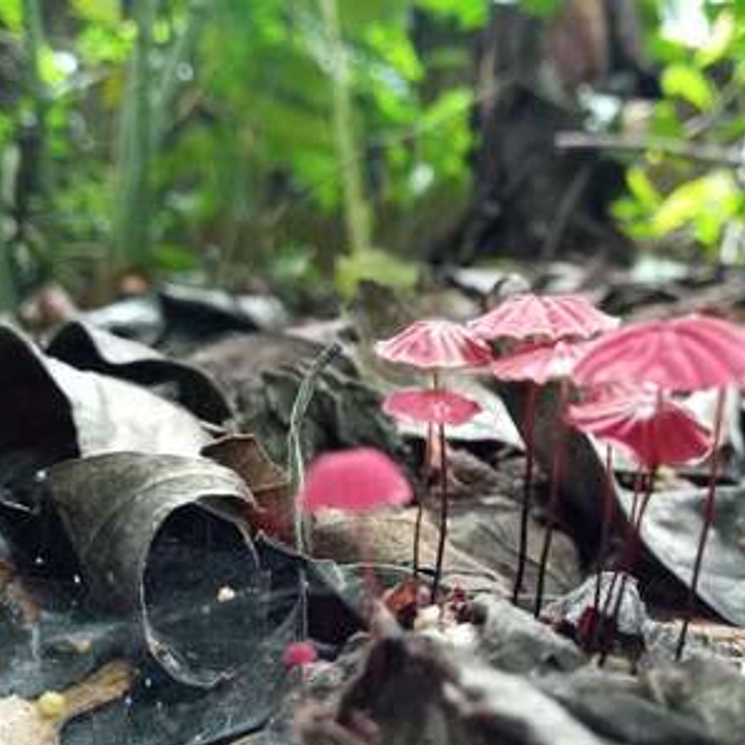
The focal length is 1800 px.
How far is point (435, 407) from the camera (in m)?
0.20
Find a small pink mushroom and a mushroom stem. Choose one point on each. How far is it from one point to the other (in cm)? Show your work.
Small pink mushroom: pixel (688, 372), depth ≈ 17.3 cm
Mushroom stem: pixel (706, 520), depth ≈ 19.6 cm
Offset across the image ≈ 1.6 cm
Depth offset = 19.6 - 17.3 = 2.3 cm
Distance = √(offset across the image² + depth offset²) = √(1.6² + 2.3²) = 2.8 cm
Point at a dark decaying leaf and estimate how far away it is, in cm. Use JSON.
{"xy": [505, 738], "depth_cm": 16.7}
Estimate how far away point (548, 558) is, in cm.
25.1
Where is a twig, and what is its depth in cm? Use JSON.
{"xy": [297, 440], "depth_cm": 22.4}
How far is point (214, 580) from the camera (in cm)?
21.7
